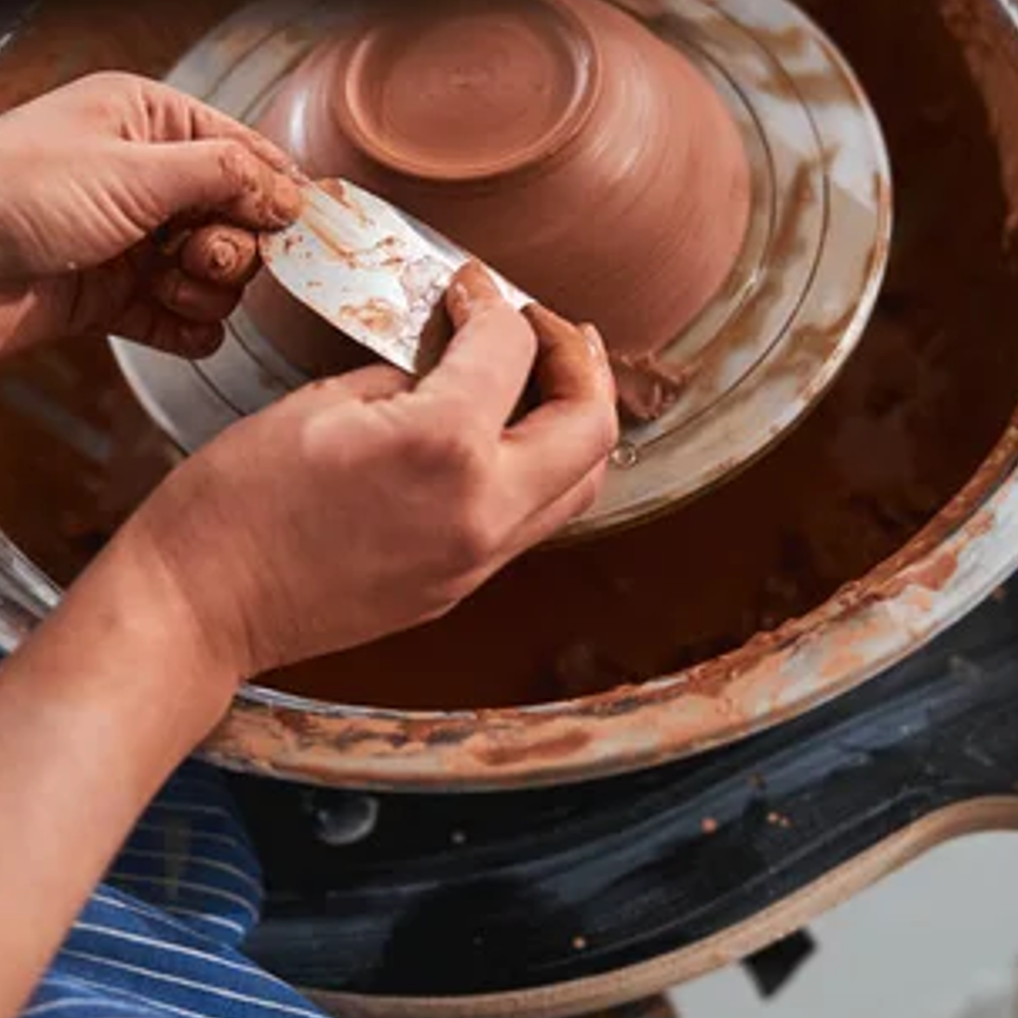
Question: Based on this photo, what's the distance between the pottery wheel near (774, 263) and the clay bowl near (525, 152) (inches)?
Answer: 4.2 inches

Question: Depth reading at the clay bowl (inches)?
Answer: 30.0 inches

